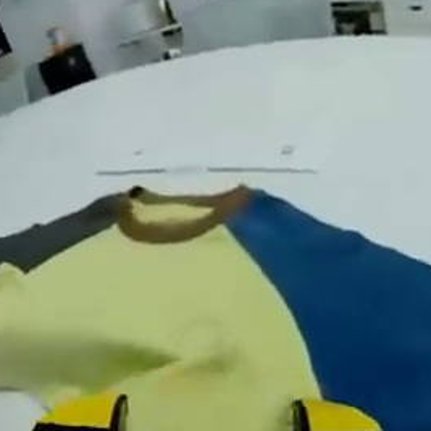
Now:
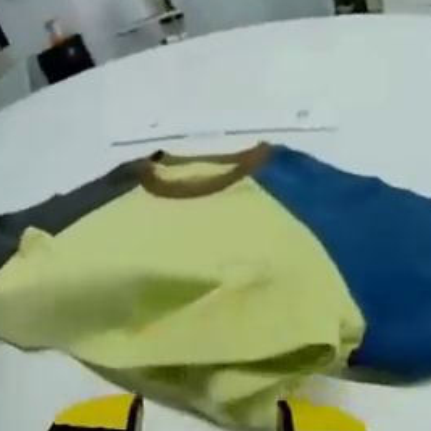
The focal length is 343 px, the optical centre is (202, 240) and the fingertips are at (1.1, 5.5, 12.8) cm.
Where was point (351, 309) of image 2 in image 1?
[313, 389]
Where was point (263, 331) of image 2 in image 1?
[220, 413]
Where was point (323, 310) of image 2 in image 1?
[283, 391]
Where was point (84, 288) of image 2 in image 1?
[53, 335]
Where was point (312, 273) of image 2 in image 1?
[276, 344]
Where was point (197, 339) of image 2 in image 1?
[156, 412]
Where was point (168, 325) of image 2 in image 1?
[126, 390]
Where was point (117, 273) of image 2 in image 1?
[84, 323]
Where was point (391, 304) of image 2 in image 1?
[358, 383]
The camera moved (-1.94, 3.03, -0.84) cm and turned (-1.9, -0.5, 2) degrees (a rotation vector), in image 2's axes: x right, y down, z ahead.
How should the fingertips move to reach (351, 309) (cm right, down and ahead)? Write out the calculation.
Same point in image 1: (313, 389)
Lens distortion: too large to triangulate
Estimated depth: about 16.0 cm
Right of the camera: about 7.5 cm
Down from the camera: about 3.5 cm
From the fingertips = (right, down, depth) - fingertips = (7.5, 3.5, 16.0) - (1.1, 5.5, 12.8) = (6.4, -2.0, 3.2) cm
Between the fingers? no
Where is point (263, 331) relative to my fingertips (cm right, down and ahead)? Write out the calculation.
Same point in image 1: (220, 413)
Lens distortion: too large to triangulate
Estimated depth: about 14.7 cm
Right of the camera = (x - centre x) * depth / focal length = (263 - 202) * 14.7 / 343 = 2.6 cm
Down from the camera = (y - centre y) * depth / focal length = (331 - 240) * 14.7 / 343 = 3.9 cm
From the fingertips = (right, down, depth) - fingertips = (2.6, 3.9, 14.7) - (1.1, 5.5, 12.8) = (1.5, -1.6, 1.9) cm
Between the fingers? no
